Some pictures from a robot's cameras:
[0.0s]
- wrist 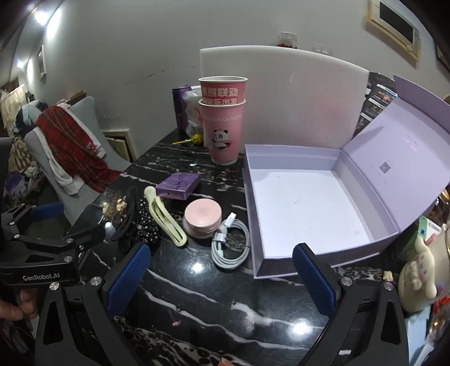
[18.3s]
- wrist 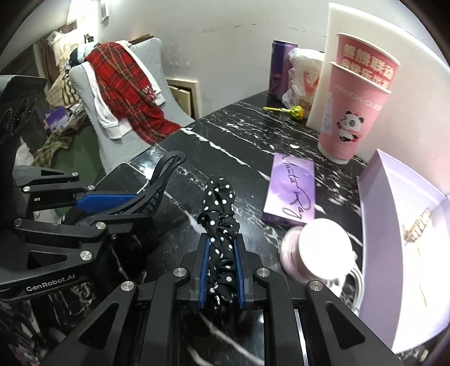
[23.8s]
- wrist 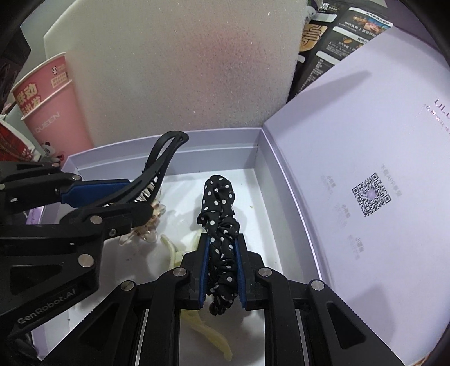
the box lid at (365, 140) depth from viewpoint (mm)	76
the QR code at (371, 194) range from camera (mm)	68
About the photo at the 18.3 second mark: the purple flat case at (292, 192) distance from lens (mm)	163
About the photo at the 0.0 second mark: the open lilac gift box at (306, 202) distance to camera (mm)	274
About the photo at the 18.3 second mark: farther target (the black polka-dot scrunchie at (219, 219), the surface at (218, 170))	surface at (218, 170)
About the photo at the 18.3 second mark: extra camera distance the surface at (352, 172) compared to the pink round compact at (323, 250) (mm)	94
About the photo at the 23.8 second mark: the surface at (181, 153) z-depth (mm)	172
